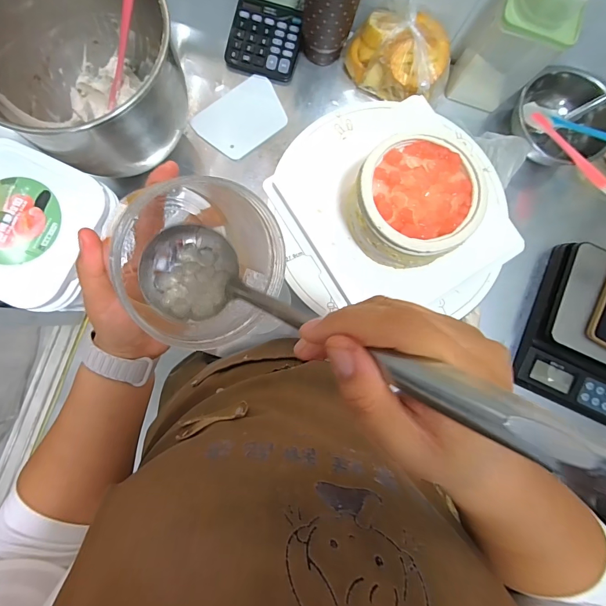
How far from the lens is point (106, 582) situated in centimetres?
16.6

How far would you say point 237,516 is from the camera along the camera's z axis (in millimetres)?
195

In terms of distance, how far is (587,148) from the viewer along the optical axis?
608 millimetres

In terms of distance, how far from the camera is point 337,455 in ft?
0.837

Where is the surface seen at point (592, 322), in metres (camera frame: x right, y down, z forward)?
(0.429, 0.025, 0.555)

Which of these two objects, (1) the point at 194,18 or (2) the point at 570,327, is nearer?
(2) the point at 570,327

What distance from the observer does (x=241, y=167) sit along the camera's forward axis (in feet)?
1.794

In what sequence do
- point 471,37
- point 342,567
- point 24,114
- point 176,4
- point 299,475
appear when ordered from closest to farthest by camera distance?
point 342,567, point 299,475, point 24,114, point 471,37, point 176,4

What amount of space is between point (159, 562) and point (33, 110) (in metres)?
0.558

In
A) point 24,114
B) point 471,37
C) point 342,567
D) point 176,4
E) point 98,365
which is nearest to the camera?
point 342,567

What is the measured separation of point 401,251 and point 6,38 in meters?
0.530

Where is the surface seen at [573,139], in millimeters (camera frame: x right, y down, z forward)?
(469, -290, 620)

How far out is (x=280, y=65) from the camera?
0.551m

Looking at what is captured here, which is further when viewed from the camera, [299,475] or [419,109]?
[419,109]

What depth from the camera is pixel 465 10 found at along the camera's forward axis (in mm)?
520

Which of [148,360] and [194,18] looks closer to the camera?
[148,360]

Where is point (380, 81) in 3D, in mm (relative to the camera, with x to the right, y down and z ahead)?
(126, -367, 556)

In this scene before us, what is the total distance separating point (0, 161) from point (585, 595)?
0.655 m

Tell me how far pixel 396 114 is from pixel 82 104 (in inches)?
18.41

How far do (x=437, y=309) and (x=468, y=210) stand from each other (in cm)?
13.0

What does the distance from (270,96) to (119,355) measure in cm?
49.0

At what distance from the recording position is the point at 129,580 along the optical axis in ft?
0.542

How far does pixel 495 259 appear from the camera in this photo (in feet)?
1.424
